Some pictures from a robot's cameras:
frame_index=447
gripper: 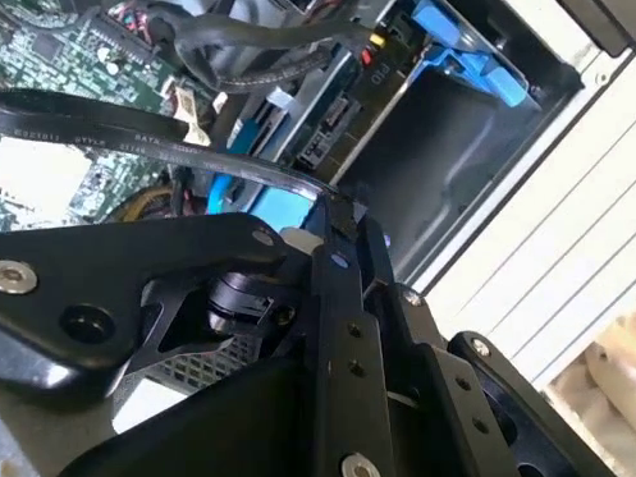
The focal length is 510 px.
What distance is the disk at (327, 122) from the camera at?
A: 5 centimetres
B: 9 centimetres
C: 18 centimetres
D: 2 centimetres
C
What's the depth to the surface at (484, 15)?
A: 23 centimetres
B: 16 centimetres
B
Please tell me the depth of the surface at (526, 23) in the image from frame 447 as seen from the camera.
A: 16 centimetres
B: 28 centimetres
A
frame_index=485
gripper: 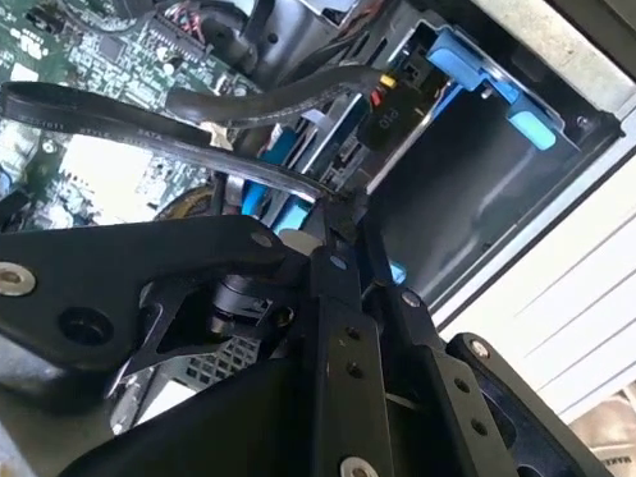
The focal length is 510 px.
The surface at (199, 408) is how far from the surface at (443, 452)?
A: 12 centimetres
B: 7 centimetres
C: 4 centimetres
C
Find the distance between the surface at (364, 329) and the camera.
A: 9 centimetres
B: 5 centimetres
A
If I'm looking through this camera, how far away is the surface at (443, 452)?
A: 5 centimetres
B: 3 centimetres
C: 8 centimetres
C
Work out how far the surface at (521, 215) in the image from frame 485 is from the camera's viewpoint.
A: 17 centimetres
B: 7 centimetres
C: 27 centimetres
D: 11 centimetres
A
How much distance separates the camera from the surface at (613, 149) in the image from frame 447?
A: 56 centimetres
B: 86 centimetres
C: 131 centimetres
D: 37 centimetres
D
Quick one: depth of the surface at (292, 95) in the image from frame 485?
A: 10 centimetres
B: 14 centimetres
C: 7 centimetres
B
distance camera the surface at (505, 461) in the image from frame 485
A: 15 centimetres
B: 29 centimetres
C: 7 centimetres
C
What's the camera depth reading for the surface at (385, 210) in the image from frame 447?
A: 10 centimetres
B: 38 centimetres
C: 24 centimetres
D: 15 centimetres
C
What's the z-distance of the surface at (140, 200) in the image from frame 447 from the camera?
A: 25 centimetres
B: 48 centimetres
A
